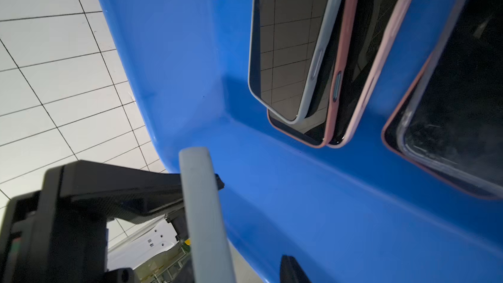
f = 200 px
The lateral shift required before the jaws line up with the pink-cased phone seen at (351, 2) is six centimetres to the right.
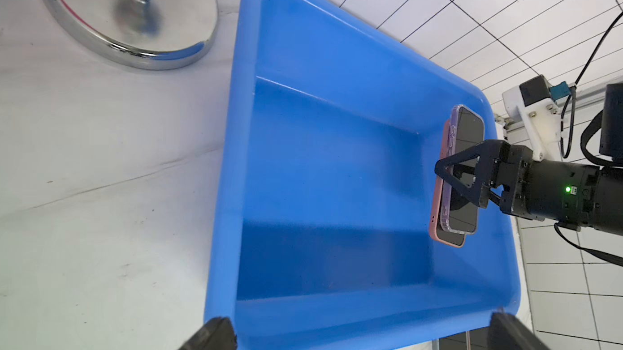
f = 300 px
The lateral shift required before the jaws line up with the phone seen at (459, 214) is twelve centimetres to the right.
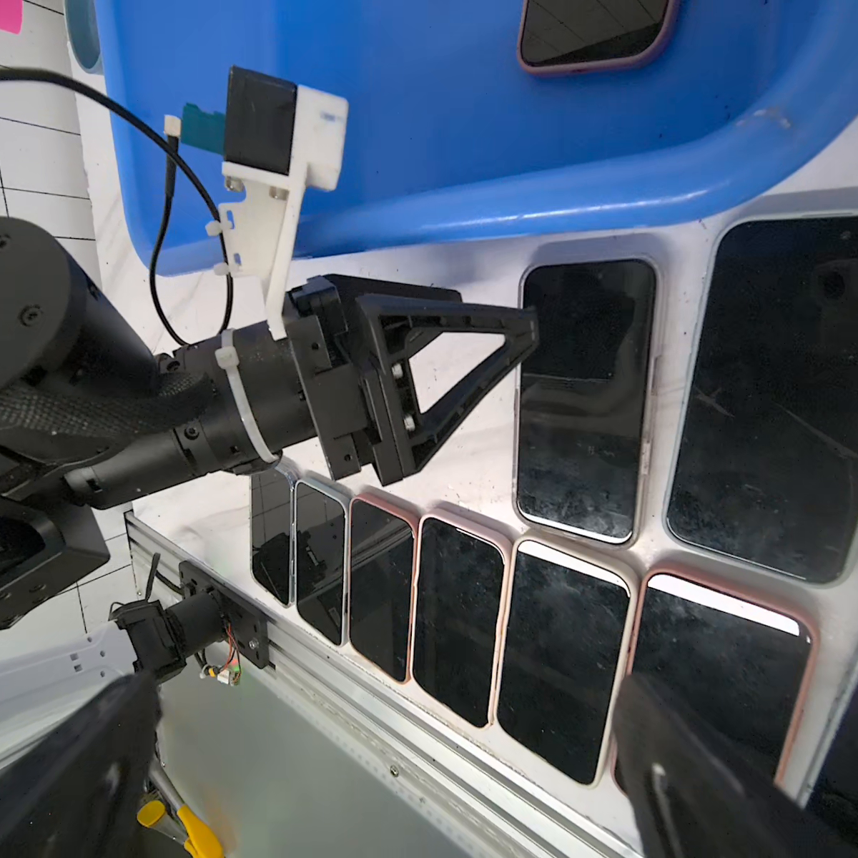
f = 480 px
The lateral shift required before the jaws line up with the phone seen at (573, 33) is nine centimetres to the right.
